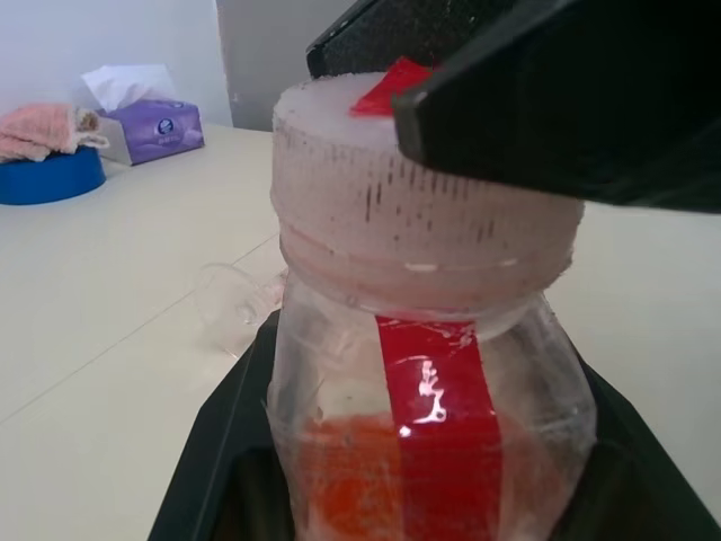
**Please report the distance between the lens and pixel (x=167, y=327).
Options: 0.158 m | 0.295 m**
0.295 m

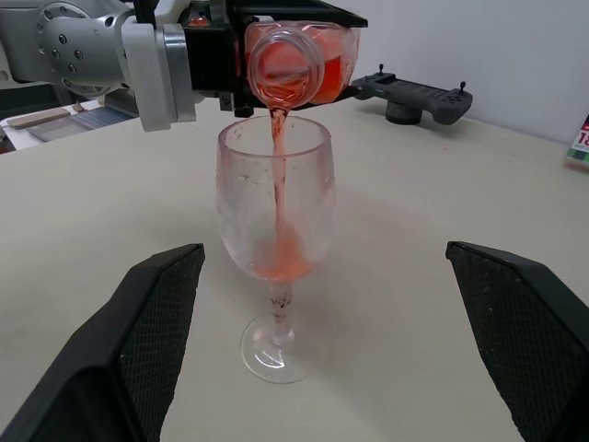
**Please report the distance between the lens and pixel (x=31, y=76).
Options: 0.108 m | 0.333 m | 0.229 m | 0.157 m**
0.229 m

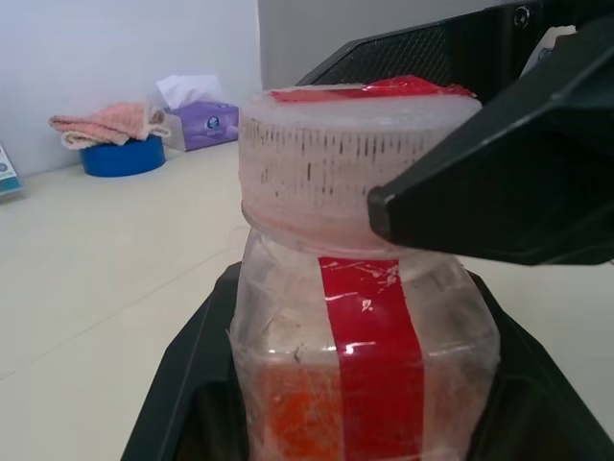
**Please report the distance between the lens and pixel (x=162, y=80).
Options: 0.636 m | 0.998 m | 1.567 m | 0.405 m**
0.636 m

